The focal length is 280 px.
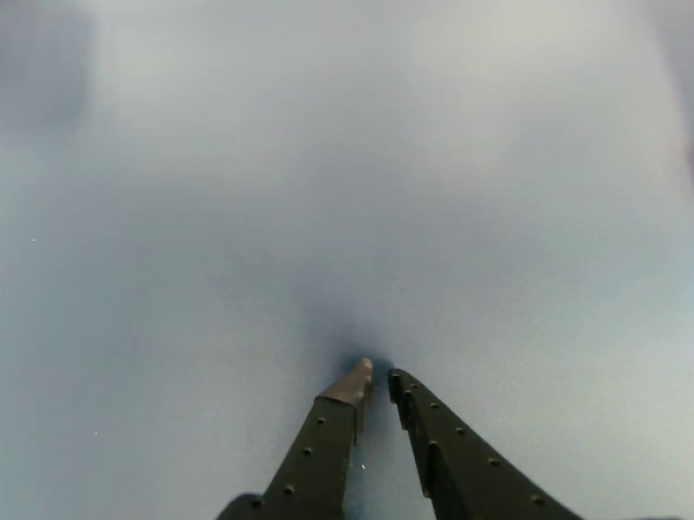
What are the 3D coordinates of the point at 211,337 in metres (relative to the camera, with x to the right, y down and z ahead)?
(-0.058, 0.033, 0.119)

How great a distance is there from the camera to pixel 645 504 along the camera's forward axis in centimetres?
11.8

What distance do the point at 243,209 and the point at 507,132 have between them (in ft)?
0.389

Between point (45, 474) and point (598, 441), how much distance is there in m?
0.239

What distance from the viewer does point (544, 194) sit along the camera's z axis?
125mm

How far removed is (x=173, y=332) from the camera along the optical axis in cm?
11.8

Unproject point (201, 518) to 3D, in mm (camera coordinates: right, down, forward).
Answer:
(-62, 110, 115)

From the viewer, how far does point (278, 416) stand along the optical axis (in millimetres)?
118

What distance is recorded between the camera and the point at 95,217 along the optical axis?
12.1 cm

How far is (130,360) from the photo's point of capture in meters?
0.118

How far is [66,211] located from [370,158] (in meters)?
0.137

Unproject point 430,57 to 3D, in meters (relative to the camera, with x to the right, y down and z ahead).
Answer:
(0.036, -0.088, 0.126)

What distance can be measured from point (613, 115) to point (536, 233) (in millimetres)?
62

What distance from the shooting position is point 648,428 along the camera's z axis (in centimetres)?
12.1

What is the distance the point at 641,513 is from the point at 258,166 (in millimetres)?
221

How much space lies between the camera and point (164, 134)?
12.4 cm

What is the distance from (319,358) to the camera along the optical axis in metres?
0.120

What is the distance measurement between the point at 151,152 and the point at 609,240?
0.660 ft
